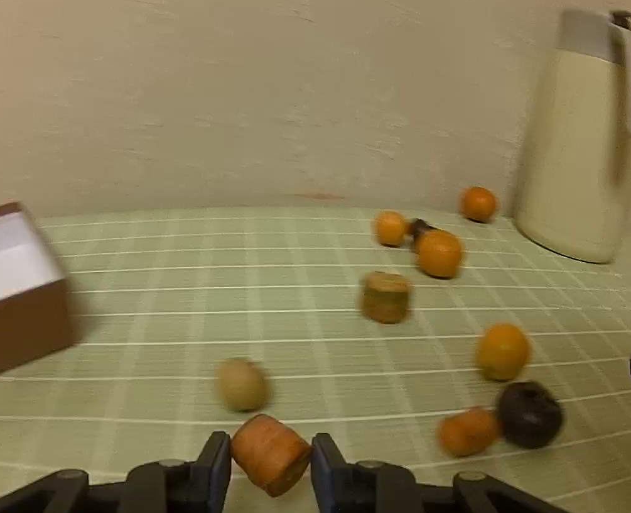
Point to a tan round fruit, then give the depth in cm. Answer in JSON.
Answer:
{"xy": [242, 385], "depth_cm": 21.2}

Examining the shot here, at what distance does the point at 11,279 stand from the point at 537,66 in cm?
60.8

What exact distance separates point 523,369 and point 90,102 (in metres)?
0.47

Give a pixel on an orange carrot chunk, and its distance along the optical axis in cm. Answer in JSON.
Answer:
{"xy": [270, 454], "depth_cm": 13.7}

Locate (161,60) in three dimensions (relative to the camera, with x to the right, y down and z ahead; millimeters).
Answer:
(-154, -211, 443)

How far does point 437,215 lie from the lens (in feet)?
1.73

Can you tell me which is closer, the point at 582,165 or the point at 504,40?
the point at 582,165

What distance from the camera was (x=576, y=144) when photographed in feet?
1.35

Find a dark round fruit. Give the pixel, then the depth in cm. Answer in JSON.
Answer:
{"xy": [530, 414], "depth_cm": 20.5}

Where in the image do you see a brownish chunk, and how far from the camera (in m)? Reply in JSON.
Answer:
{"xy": [385, 297], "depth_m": 0.300}

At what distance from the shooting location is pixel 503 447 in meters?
0.21

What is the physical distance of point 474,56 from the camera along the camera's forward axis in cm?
48.9

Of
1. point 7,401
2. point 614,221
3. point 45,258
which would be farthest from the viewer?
point 614,221

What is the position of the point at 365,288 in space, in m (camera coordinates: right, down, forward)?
(0.033, 0.021, 0.306)

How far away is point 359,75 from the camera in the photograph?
484 millimetres

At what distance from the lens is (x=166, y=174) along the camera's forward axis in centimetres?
49.4

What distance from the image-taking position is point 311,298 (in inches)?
13.02

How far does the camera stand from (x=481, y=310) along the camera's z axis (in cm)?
33.2

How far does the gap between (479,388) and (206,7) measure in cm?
42.9

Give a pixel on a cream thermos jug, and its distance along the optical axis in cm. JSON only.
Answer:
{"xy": [586, 139], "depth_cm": 40.4}

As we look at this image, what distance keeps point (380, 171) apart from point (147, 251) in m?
0.28

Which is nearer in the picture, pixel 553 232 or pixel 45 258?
pixel 45 258
